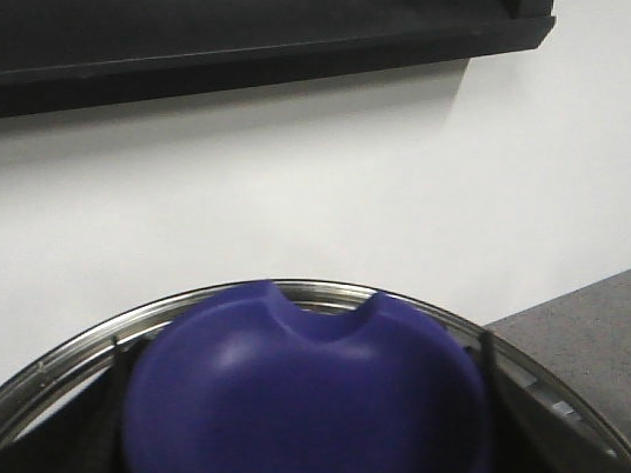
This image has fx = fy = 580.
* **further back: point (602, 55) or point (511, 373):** Point (602, 55)
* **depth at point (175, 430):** 3 inches
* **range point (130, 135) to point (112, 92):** 3 inches
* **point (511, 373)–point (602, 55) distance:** 19 inches
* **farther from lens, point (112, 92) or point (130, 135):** Point (130, 135)
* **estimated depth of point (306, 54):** 13 inches
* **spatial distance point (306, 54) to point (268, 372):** 11 inches
